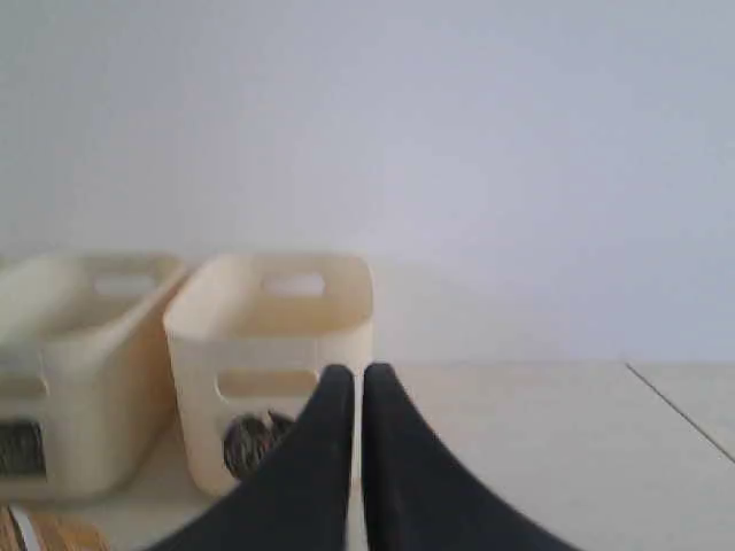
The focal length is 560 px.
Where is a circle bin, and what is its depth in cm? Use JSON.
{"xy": [256, 321], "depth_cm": 67.2}
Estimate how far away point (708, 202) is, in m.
0.654
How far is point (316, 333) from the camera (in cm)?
68.0
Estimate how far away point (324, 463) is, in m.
0.078
